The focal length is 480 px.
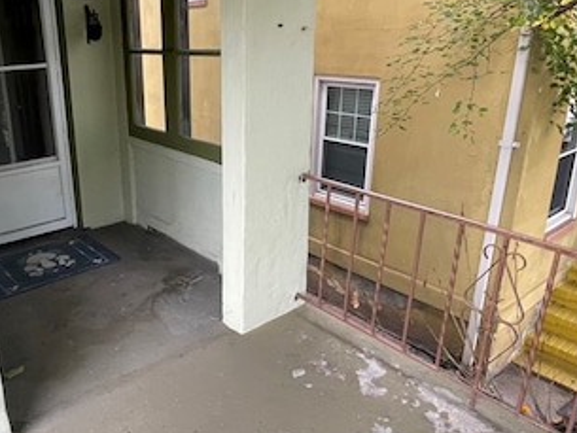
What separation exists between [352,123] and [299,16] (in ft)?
9.90

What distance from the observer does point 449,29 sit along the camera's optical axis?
4.21 metres

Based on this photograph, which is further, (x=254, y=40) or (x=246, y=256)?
(x=246, y=256)

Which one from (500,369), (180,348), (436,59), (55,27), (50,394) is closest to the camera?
(50,394)

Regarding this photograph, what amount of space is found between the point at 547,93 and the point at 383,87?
4.16 feet

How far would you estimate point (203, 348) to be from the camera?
2.43m

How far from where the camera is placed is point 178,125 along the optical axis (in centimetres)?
317

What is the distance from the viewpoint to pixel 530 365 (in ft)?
6.97

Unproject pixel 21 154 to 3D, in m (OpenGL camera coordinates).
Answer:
(-1.94, 0.45, -3.15)

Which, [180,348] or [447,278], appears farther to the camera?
[447,278]

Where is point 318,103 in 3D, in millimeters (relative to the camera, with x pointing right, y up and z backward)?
(253, 1213, -5219)

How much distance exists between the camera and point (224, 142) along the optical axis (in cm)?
226

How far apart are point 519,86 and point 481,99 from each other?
10.6 inches

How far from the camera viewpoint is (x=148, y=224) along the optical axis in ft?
12.1

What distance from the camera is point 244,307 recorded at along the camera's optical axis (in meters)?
2.53

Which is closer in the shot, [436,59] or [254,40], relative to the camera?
[254,40]

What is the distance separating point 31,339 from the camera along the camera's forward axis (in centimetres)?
235

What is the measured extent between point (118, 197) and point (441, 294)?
3.06 meters

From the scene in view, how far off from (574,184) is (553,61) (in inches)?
89.3

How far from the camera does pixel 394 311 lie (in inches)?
204

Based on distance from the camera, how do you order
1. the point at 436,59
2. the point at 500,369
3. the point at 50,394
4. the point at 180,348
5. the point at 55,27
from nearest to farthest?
1. the point at 50,394
2. the point at 180,348
3. the point at 55,27
4. the point at 436,59
5. the point at 500,369

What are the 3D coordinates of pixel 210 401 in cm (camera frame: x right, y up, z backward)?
(-36, -79, -212)

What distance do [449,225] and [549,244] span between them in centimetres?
299
